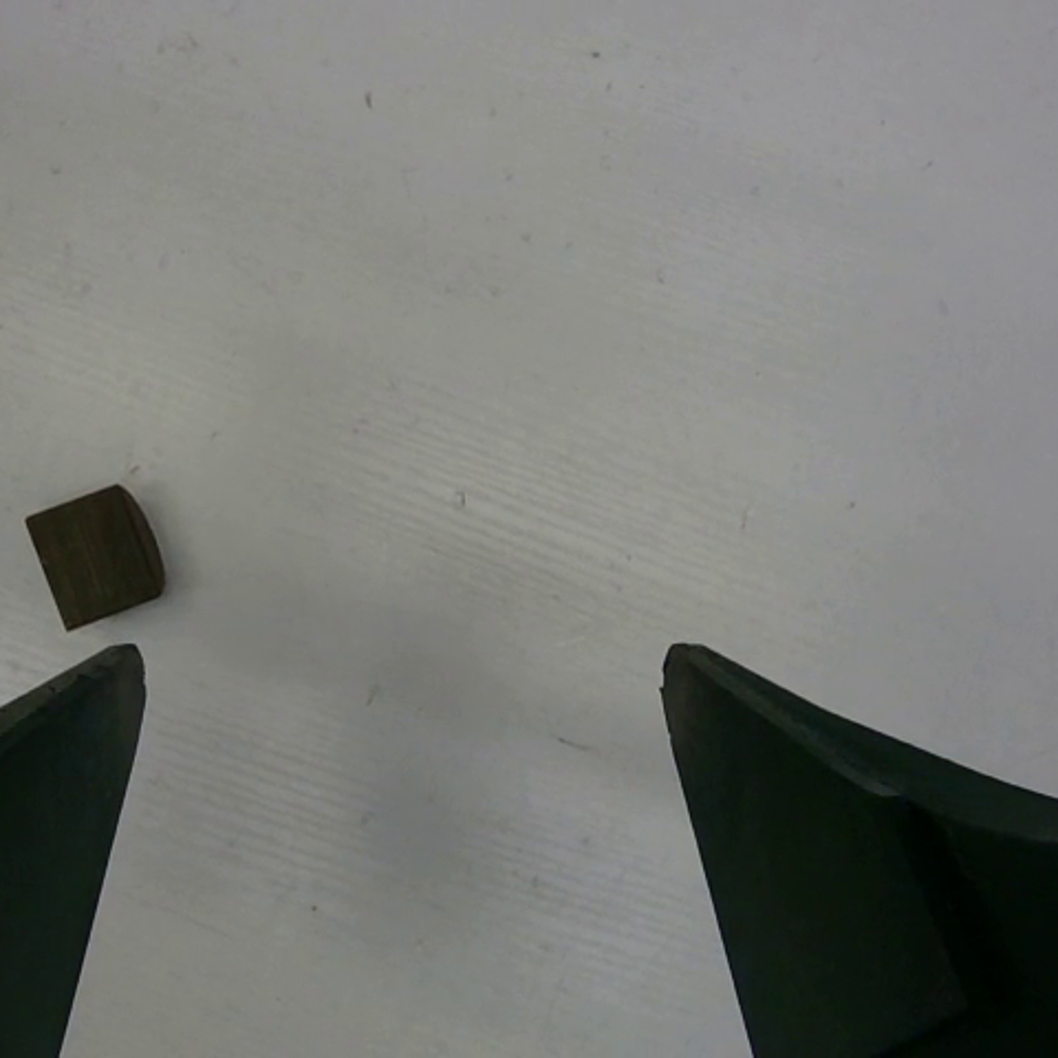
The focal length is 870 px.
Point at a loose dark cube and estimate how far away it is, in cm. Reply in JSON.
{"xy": [95, 556], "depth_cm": 24.8}
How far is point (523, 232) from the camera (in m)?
0.26
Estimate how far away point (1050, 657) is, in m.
0.26
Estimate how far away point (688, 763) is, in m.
0.14
